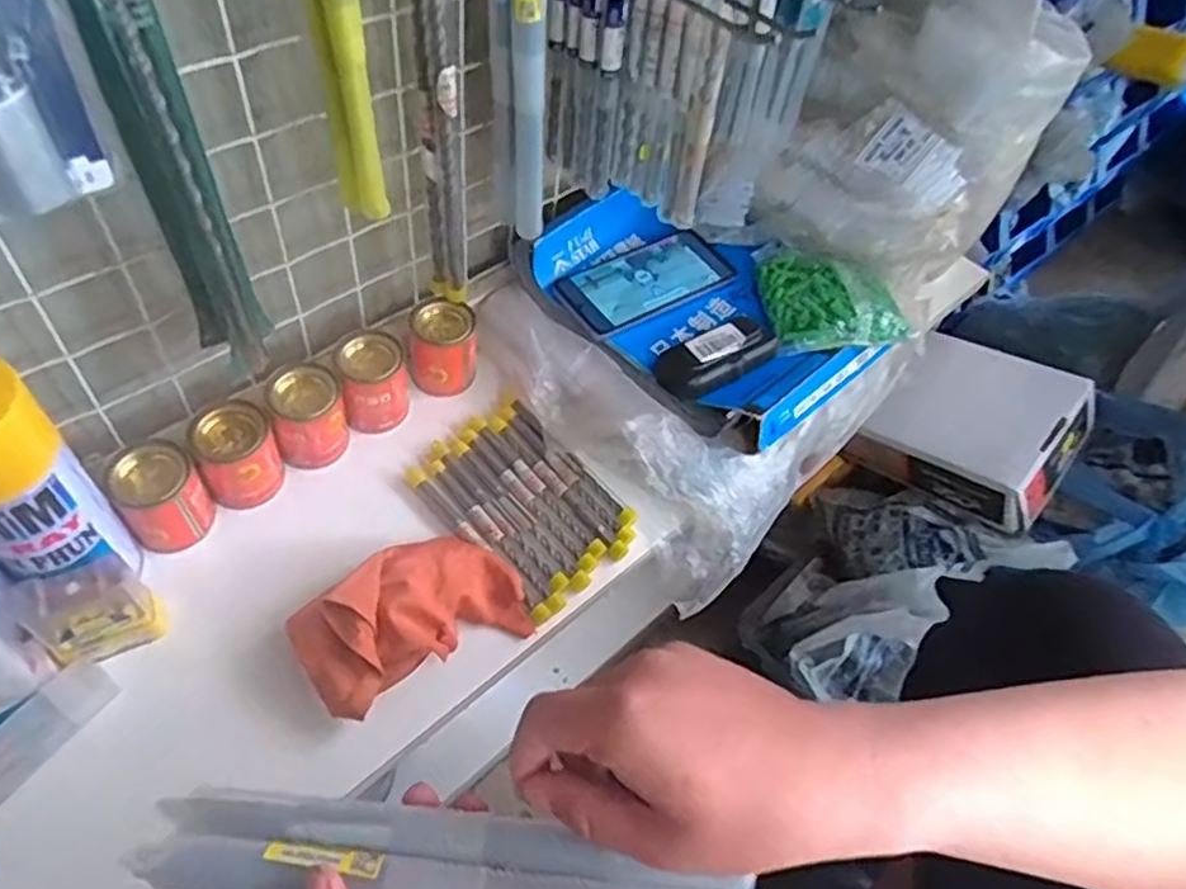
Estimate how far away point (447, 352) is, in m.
0.641
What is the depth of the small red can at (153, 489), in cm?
54.9
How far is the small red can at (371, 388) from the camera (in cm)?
63.5
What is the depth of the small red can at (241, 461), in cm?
57.5
